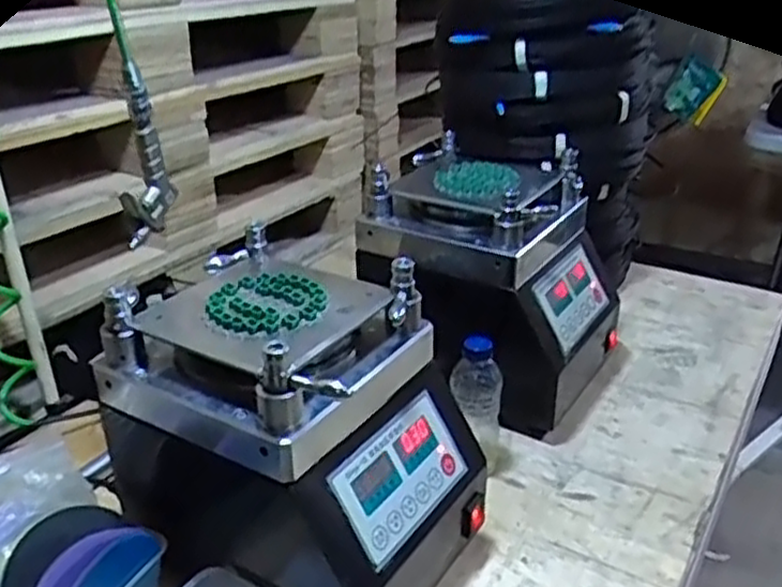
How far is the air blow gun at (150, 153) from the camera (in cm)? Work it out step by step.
Opposite edges: (126, 60), (160, 232)
Physical size: about 17.7 cm
Apparent size = sqrt((160 - 126)^2 + (232 - 60)^2) = 175 px
Focal length: about 780 px
Depth = focal length * physical size / apparent size = 780 * 17.7 / 175 = 78.9 cm
